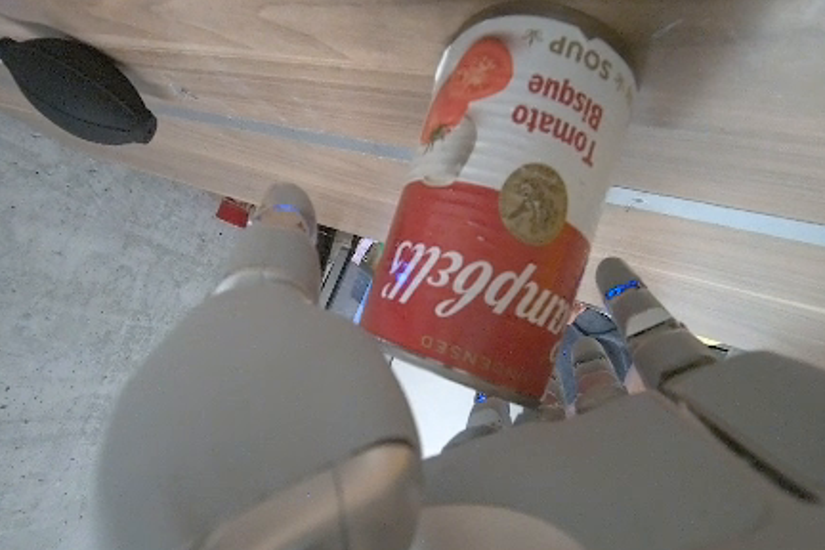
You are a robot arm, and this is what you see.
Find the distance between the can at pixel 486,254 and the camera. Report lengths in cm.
11.5 centimeters
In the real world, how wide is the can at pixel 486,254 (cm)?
5.8 centimeters
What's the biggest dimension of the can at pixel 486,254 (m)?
0.100 meters
